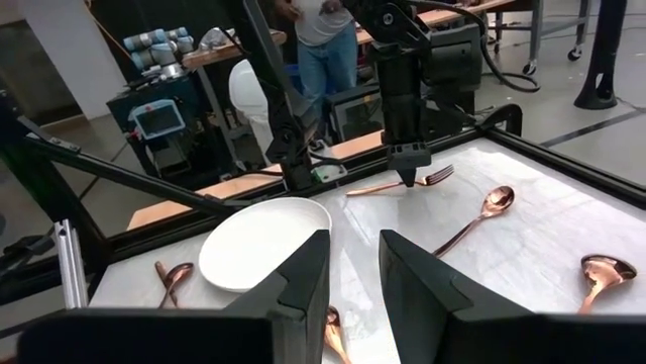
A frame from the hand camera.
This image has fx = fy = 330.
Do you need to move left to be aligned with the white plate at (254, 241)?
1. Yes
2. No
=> 1.
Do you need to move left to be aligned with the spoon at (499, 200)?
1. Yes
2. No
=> 2.
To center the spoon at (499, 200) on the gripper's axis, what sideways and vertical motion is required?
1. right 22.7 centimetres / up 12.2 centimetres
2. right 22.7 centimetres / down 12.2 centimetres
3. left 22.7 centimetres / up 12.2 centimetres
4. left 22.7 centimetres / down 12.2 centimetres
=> 2.
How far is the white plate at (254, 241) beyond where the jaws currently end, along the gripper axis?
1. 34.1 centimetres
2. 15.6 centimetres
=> 1.
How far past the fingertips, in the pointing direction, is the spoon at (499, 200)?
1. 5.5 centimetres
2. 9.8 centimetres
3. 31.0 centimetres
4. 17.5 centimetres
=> 3.
